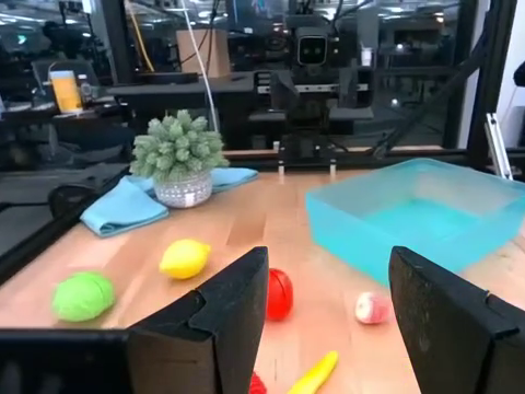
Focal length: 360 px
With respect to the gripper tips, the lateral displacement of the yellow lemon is 0.135 metres to the left.
